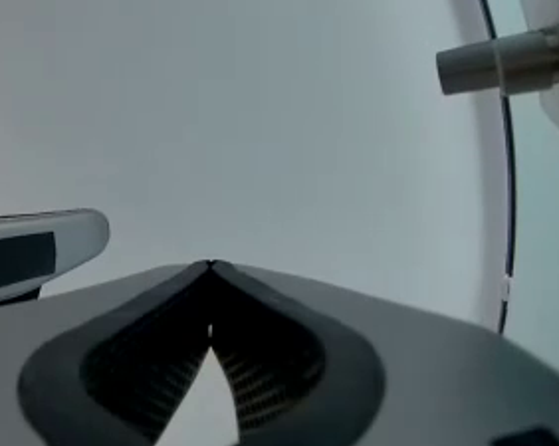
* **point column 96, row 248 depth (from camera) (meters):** 0.126
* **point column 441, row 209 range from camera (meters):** 0.640
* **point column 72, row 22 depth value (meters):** 0.220
